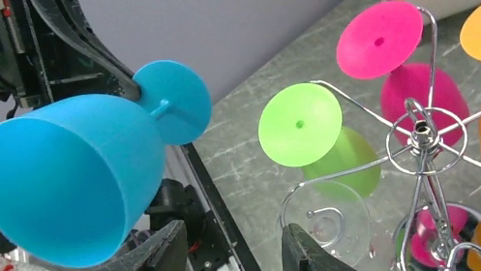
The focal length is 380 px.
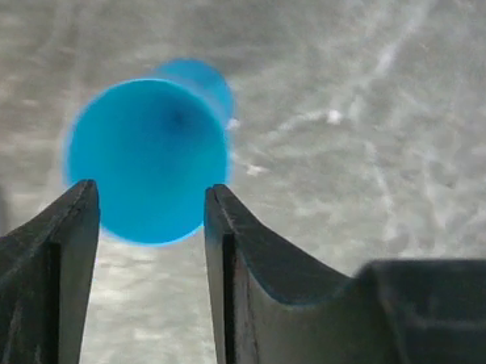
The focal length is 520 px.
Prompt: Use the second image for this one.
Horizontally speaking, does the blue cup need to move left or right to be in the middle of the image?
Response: right

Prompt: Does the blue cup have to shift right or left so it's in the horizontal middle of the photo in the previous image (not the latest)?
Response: right

